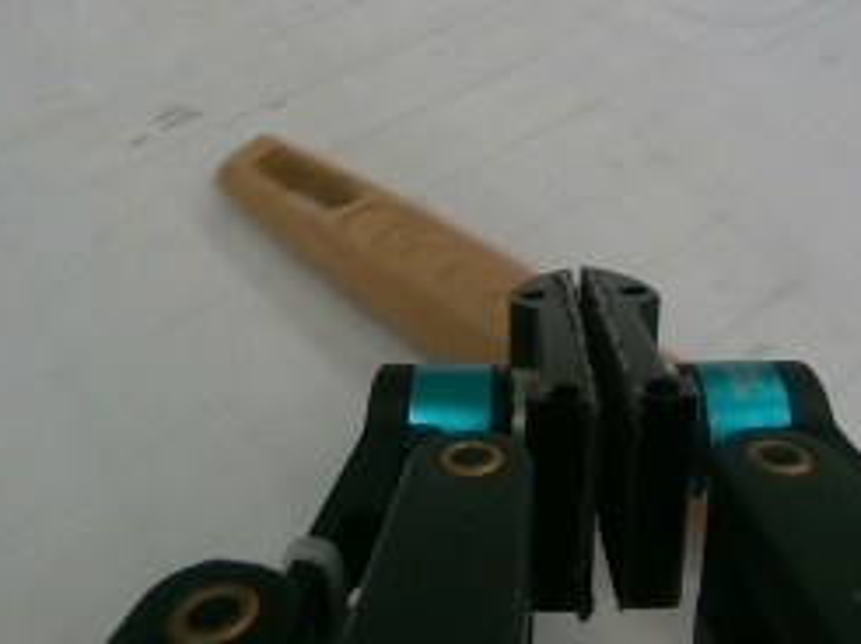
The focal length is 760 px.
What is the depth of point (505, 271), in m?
0.116
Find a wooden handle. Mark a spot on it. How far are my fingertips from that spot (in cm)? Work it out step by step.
Where the fingertips would meet: pixel (556, 351), depth: about 11.2 cm
Wooden handle: pixel (428, 278), depth: about 11.5 cm
Forward = object depth - fingertip depth = 11.5 - 11.2 = 0.3 cm
Right of the fingertips: about -1.9 cm
Down from the fingertips: about -1.1 cm
Straight-line distance = sqrt(forward^2 + right^2 + down^2) = sqrt(0.3^2 + (-1.9)^2 + (-1.1)^2) = 2.2 cm
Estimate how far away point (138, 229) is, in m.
0.147
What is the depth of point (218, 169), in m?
0.155
